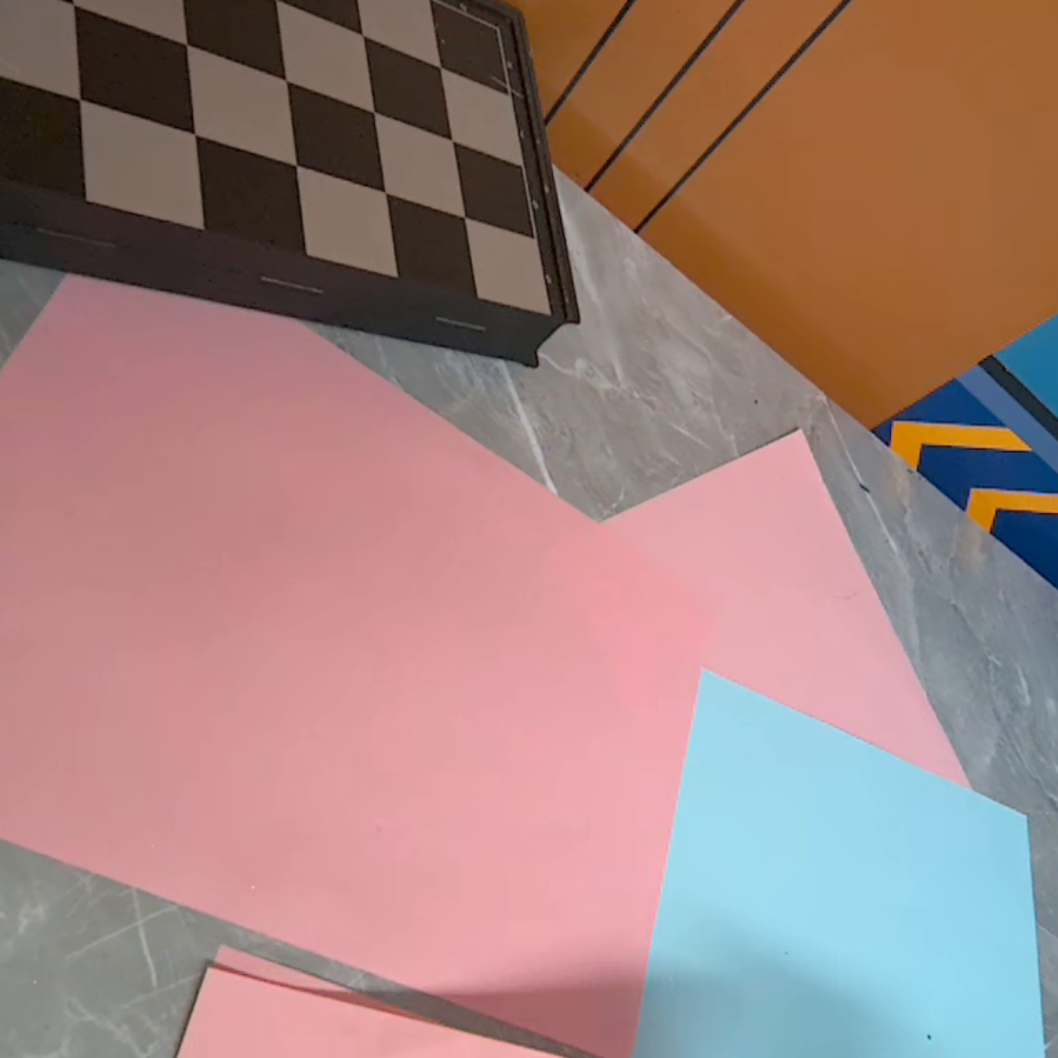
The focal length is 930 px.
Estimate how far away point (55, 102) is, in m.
0.296
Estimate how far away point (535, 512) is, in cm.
41.6
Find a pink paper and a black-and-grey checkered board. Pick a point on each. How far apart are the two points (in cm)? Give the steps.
Pink paper: at (228, 636), depth ≈ 32.1 cm
Black-and-grey checkered board: at (35, 15), depth ≈ 30.0 cm
Gap across the image ≈ 19.6 cm
Depth gap = 32.1 − 30.0 = 2.1 cm
Distance = √(gap across the image² + depth gap²) = √(19.6² + 2.1²) = 19.7 cm
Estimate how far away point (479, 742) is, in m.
0.368
